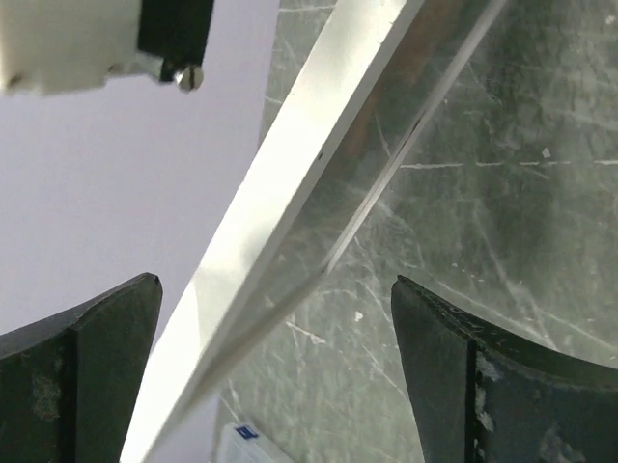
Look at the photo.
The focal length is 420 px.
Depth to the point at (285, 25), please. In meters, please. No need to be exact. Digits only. 0.68
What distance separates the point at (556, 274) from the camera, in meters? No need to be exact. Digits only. 0.35
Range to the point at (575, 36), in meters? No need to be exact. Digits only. 0.36
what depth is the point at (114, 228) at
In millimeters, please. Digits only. 569
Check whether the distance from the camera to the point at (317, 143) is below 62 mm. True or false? false
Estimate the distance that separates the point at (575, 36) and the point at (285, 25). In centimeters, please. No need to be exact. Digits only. 45
